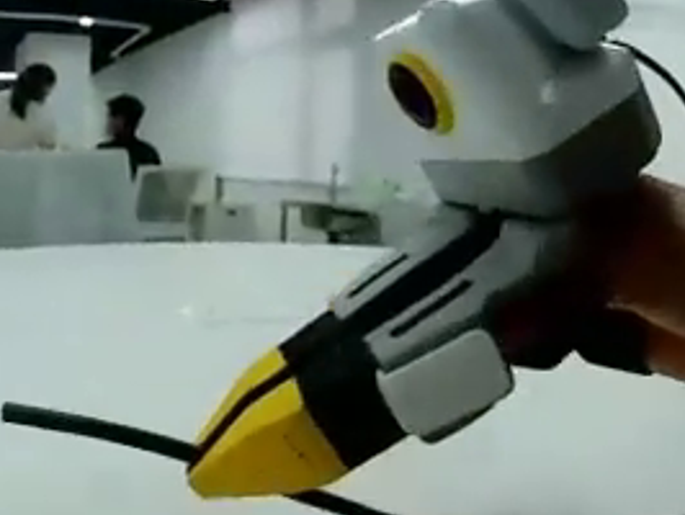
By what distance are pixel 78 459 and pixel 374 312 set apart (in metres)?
0.157

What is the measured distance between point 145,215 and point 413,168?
64.55 inches

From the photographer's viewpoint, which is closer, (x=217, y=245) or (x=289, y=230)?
(x=217, y=245)

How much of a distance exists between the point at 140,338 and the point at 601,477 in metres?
0.365

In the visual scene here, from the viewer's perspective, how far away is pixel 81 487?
0.648 ft

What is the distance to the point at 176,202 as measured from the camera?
3.118 m

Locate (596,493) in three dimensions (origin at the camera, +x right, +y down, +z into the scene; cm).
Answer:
(15.5, 12.0, 27.1)

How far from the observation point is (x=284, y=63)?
4321 mm

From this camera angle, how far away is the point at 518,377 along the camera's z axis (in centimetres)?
47.5

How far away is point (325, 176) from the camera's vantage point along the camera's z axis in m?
3.959

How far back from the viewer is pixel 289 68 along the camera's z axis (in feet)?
13.979

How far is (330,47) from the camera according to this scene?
3931mm

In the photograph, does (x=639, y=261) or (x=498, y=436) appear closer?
(x=639, y=261)

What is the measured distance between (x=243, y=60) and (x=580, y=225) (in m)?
5.017

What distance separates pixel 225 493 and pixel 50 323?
0.372 meters

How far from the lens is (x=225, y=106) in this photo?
4907 millimetres

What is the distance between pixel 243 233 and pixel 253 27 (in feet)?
6.849

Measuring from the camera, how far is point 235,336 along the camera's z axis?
0.470 meters

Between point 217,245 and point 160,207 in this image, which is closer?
point 217,245

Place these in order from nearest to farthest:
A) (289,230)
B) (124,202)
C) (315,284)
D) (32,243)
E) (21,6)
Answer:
(315,284), (32,243), (124,202), (289,230), (21,6)

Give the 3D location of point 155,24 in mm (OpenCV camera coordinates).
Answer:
(-1890, -2765, 5626)

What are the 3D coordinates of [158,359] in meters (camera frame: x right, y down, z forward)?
(-0.135, 0.074, 0.381)

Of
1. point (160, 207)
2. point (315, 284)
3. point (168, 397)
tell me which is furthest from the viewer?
point (160, 207)
